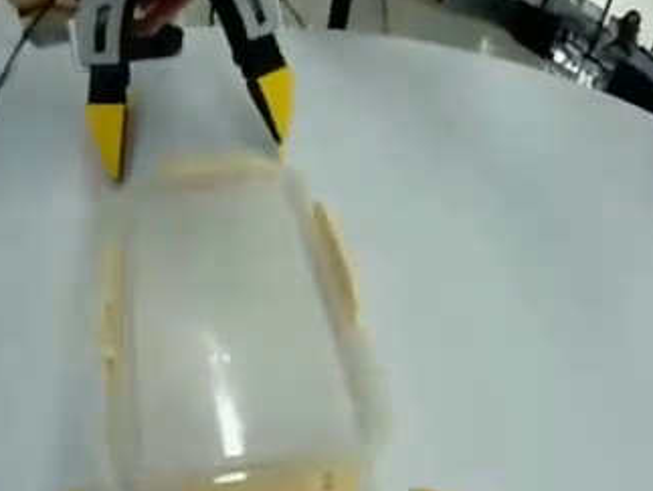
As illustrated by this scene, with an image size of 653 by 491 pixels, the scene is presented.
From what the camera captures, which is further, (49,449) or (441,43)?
(441,43)

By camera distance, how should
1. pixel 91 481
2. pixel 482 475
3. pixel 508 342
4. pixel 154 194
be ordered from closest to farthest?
1. pixel 91 481
2. pixel 482 475
3. pixel 508 342
4. pixel 154 194

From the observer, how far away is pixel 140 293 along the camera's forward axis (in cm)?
18.8

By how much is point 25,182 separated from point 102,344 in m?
0.14

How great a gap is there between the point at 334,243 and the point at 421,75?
0.30m

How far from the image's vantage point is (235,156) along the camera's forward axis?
0.27 metres

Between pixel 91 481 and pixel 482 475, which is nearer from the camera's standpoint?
pixel 91 481

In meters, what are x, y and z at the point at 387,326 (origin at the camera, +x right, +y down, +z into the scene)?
(0.030, 0.039, 0.205)

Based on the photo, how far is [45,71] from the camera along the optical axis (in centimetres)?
33.5

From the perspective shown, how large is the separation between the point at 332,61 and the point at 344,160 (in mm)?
185

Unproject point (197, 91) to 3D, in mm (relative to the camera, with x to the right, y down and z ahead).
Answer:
(-102, -130, 330)

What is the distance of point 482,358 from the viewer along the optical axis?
0.20 metres

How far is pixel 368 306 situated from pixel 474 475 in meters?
0.10

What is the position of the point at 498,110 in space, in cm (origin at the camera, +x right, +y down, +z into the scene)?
(19.2, -15.1, 43.1)

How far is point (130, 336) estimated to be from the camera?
0.17 metres

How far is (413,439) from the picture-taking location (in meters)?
0.17

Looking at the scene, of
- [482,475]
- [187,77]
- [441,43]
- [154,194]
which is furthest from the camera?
[441,43]

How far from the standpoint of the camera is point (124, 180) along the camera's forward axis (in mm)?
240

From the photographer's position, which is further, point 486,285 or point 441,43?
point 441,43

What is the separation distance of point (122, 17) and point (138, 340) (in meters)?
0.17

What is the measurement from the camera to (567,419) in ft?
0.62

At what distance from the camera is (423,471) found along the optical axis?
158 millimetres

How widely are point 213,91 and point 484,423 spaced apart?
308 mm
